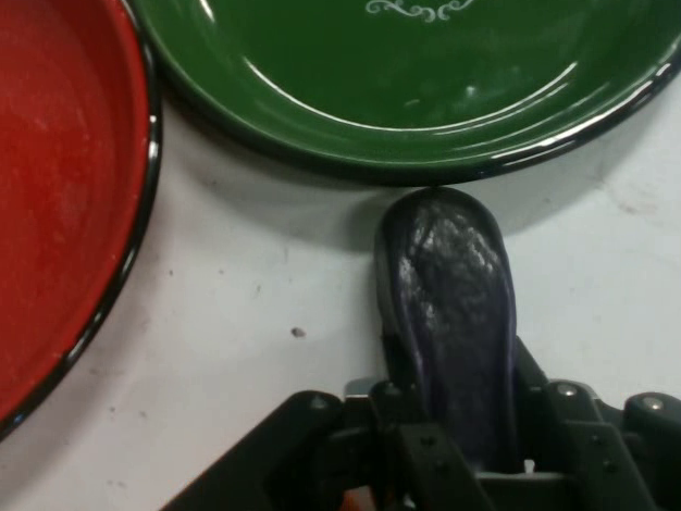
Q1. Tell me the distance between the camera and the green plate at pixel x=429, y=90. [cm] A rough figure will do. Just the number.
A1. 24

Q2. Tell me if the point at x=54, y=139 is nearer to the camera than 10 cm.
A2. no

Q3. what is distance of the point at x=460, y=135 to the camera
[cm] A rough figure will do. Just the number.
A3. 23

Q4. Depth estimate for the eggplant at pixel x=450, y=286, please. [cm] A rough figure will do. Just the number.
A4. 17

Q5. What's the depth of the point at x=496, y=160 in this frame? [cm] A rough figure will do. Just the number.
A5. 20

Q6. Can you tell how far the point at x=462, y=50 is from the camera? [cm] A rough figure will do. Just the number.
A6. 24

Q7. How far does the camera sit from the point at x=146, y=82? [cm] A rough figure will do. Just the number.
A7. 22

Q8. What depth does the camera see the point at x=122, y=470 at? [cm] A rough figure will do. Just the number.
A8. 22

